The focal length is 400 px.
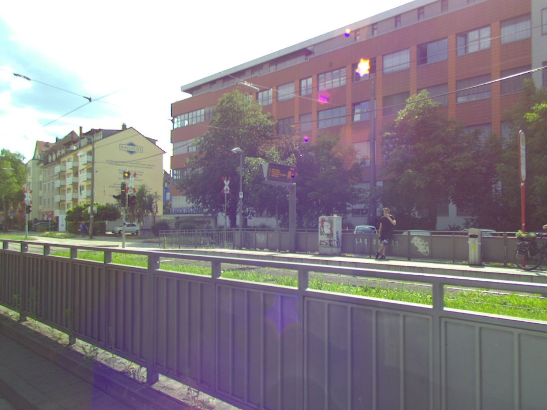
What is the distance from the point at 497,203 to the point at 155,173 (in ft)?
204

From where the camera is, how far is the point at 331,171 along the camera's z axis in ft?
94.8

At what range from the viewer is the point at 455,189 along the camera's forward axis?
904 inches

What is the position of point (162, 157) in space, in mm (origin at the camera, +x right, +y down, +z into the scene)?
(-20638, -8545, 75729)

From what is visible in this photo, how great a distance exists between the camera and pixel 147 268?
13.1m

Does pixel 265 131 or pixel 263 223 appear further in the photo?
pixel 263 223

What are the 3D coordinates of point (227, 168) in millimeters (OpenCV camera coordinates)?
(-4111, -3194, 36086)

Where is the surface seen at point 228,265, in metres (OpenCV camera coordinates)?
(-1.66, 2.18, 14.85)

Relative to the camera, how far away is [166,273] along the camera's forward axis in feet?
39.3

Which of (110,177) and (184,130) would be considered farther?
(110,177)

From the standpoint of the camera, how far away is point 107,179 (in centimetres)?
6847

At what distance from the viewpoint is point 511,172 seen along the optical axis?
20982mm

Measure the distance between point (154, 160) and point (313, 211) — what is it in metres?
50.8

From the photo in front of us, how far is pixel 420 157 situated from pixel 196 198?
21538mm

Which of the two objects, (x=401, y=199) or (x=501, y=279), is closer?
(x=501, y=279)

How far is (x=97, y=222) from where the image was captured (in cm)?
5040

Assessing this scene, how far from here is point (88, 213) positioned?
5043 cm

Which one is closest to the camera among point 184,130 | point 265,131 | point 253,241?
point 253,241

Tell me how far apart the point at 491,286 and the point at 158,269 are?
9298 mm

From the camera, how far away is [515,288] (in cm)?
931

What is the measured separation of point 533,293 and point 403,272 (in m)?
3.09

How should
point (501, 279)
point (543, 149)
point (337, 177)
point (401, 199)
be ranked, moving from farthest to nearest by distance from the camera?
1. point (337, 177)
2. point (401, 199)
3. point (543, 149)
4. point (501, 279)

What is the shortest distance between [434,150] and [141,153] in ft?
196
